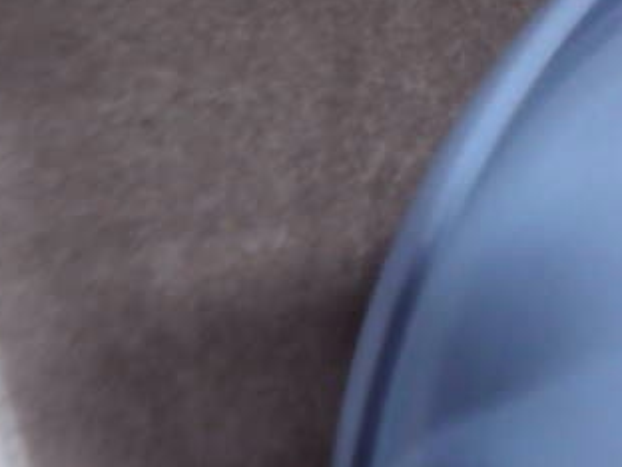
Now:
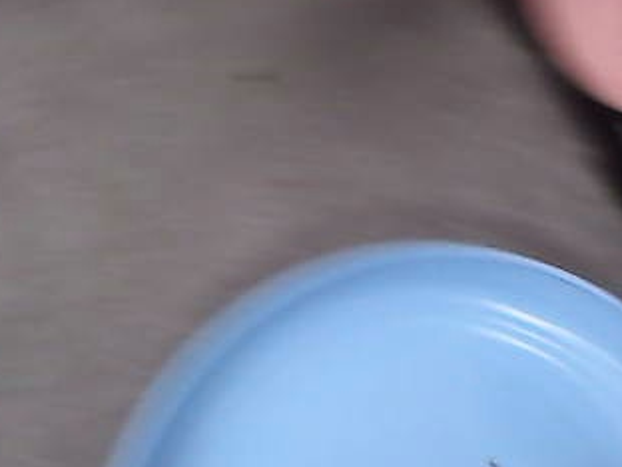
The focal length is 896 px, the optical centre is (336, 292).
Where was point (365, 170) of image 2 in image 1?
out of view
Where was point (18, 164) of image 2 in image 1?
out of view
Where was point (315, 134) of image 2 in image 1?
out of view
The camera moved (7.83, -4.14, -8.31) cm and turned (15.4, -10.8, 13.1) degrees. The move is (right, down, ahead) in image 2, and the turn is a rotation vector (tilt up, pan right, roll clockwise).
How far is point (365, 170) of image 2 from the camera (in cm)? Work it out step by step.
Same point in image 1: out of view, so can't triangulate
Depth by eye ≈ 30.7 cm
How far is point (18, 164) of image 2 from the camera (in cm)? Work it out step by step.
Same point in image 1: out of view, so can't triangulate
Depth by eye ≈ 29.0 cm
